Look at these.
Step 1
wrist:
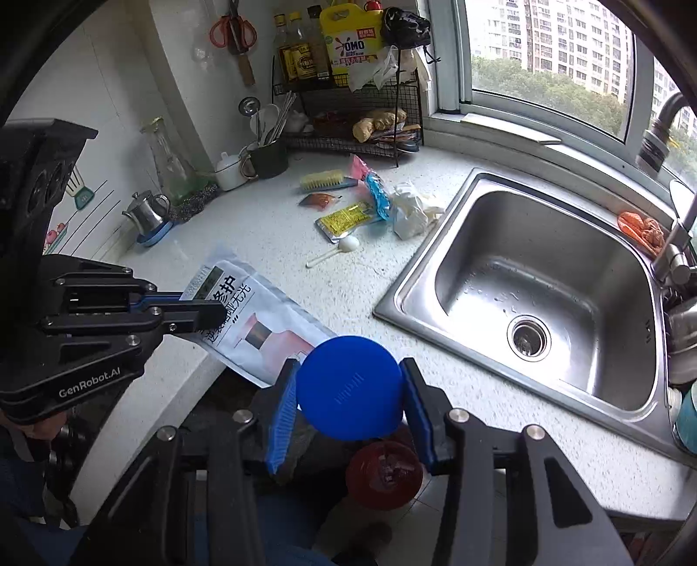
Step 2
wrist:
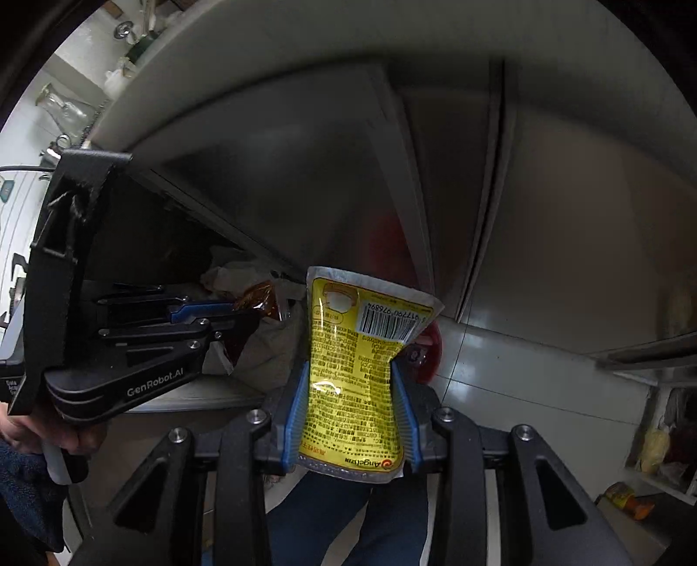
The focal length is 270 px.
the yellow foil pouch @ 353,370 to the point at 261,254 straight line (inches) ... 16.7
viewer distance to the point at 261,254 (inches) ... 18.9
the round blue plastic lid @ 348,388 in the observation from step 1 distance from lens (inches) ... 3.9
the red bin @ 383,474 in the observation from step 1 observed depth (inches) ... 27.1
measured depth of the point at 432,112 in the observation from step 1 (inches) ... 19.2
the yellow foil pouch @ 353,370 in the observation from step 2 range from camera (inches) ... 4.3
